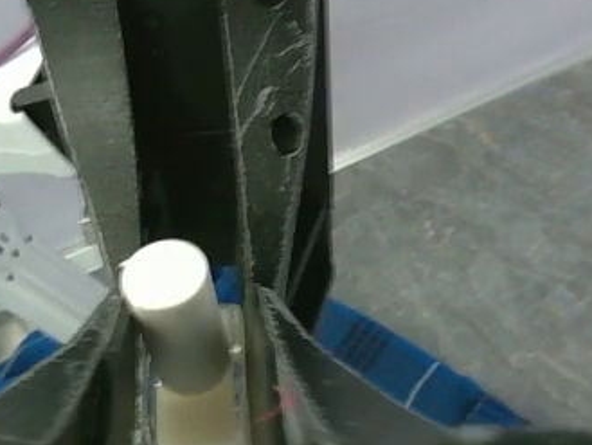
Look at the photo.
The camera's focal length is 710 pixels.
camera distance pixel x=85, y=276 minus pixel x=189, y=256 (m): 0.444
depth reading for pixel x=299, y=11 (m): 0.159
pixel x=591, y=99 distance from pixel x=189, y=256 (m): 0.758
